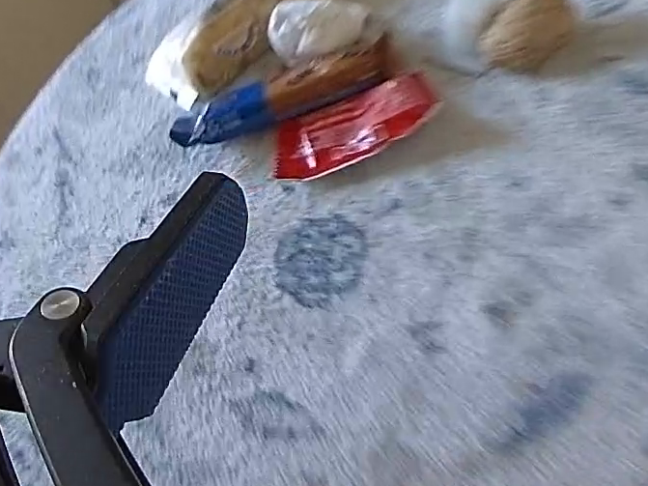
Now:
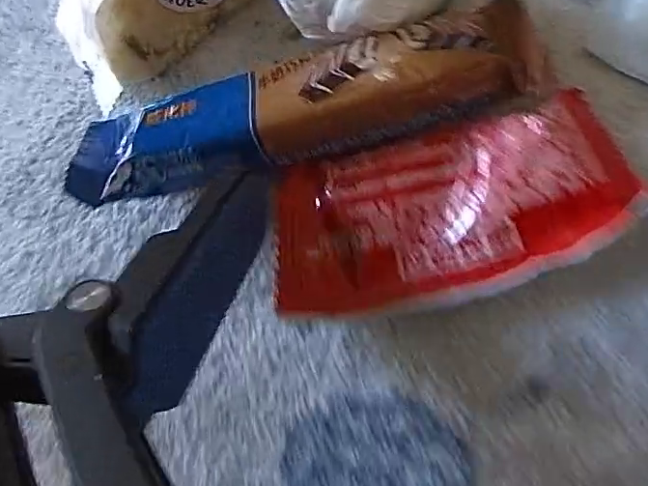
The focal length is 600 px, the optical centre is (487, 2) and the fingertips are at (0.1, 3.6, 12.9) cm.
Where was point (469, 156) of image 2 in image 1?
[364, 105]
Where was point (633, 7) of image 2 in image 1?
[448, 33]
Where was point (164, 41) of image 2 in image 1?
[216, 75]
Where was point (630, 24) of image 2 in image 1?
[448, 42]
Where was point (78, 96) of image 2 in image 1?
[166, 111]
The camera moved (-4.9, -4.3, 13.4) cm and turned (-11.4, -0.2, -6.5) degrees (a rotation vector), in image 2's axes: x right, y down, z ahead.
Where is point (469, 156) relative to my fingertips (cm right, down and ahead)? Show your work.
In image 1: (364, 105)
Lens distortion: small
Corrected for the turn = (364, 105) rotated by (11.4, 0.2, 6.5) degrees = (364, -29)
Shift in y = -29 - 156 = -185 px
Pixels from centre = -29 - 2 = -31 px
Depth = (focal length * move down - pixels from centre * move ahead) / shift = (600 * (-4.3) - (-31) * 13.4) / (-185) = (-2580 - (-415.4)) / (-185) = -2164.6 / (-185) = 11.7 cm
Right of the camera = (x - centre x) * depth / focal length = (469 - 487) * 11.7 / 600 = -0.4 cm
Down from the camera = (y - centre y) * depth / focal length = (156 - 2) * 11.7 / 600 = 3.0 cm
Offset = (right, down, depth) - fingertips = (-0.4, 3.0, 11.7) - (0.1, 3.6, 12.9) = (-0.5, -0.6, -1.2) cm
Would closing now pinch that exact spot? yes
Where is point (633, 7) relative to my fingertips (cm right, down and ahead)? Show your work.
In image 1: (448, 33)
Lens distortion: small
Corrected for the turn = (448, 33) rotated by (11.4, 0.2, 6.5) degrees = (453, -91)
Shift in x = 453 - 633 = -180 px
Pixels from centre = 453 - 487 = -34 px
Depth = (focal length * move right - pixels from centre * move ahead) / shift = (600 * (-4.9) - (-34) * 13.4) / (-180) = (-2940 - (-455.6)) / (-180) = -2484.4 / (-180) = 13.8 cm
Right of the camera = (x - centre x) * depth / focal length = (633 - 487) * 13.8 / 600 = 3.4 cm
Down from the camera = (y - centre y) * depth / focal length = (7 - 2) * 13.8 / 600 = 0.1 cm
Offset = (right, down, depth) - fingertips = (3.4, 0.1, 13.8) - (0.1, 3.6, 12.9) = (3.3, -3.5, 0.9) cm
Would closing now pinch that exact spot? no
